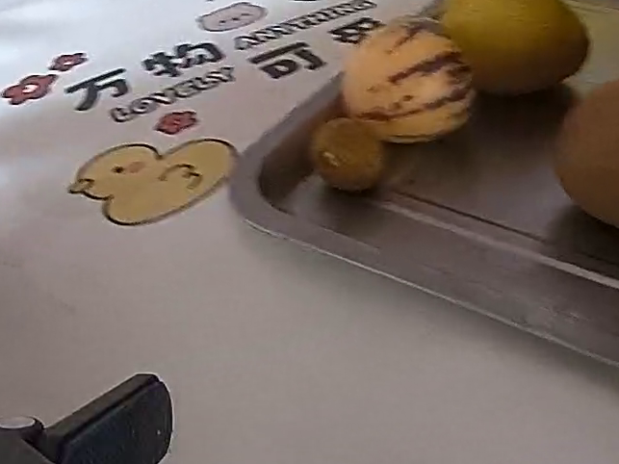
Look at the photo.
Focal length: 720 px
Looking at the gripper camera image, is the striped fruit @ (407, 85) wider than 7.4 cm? no
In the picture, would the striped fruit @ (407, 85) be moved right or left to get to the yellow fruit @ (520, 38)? right
